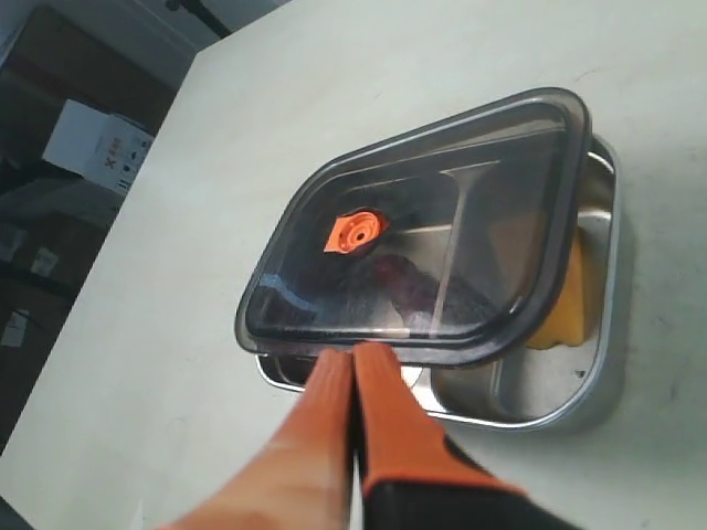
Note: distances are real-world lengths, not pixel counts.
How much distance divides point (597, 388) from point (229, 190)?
459 millimetres

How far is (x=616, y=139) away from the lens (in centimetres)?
32.1

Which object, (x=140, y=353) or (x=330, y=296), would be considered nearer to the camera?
(x=330, y=296)

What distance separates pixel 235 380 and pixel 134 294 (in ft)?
0.89

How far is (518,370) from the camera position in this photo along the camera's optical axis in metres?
0.29

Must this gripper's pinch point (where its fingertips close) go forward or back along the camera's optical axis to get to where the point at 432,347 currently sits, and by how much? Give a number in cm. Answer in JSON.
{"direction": "forward", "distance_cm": 11.5}

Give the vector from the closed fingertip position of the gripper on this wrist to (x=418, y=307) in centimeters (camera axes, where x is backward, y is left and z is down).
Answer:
(-13.1, -2.9, -0.3)

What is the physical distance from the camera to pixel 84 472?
545 mm

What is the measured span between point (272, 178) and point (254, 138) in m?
0.10

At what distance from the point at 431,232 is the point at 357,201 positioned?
0.252ft

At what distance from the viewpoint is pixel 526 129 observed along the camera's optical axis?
0.901 ft

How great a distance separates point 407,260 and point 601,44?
0.21 m

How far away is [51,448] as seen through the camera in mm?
616

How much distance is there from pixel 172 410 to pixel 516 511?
484 millimetres

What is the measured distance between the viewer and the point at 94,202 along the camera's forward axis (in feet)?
5.19

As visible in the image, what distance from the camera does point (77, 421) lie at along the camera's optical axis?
1.984 ft

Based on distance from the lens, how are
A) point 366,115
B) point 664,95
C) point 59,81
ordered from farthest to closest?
point 59,81, point 366,115, point 664,95

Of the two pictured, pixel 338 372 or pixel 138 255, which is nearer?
pixel 338 372

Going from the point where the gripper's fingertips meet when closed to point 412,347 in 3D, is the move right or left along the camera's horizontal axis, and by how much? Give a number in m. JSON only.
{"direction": "right", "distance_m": 0.025}

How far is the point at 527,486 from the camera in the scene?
267 millimetres

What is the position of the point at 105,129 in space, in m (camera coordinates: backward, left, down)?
(-1.498, 0.672, -0.305)

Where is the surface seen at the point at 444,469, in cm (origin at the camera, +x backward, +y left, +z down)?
(-7.1, -1.2, 3.0)

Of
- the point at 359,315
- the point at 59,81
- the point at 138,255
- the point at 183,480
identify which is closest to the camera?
the point at 359,315

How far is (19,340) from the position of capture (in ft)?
4.82

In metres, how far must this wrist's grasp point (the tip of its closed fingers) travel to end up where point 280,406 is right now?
0.30

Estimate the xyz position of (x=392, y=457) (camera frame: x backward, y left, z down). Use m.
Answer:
(-0.074, -0.006, 0.029)

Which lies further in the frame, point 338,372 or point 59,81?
point 59,81
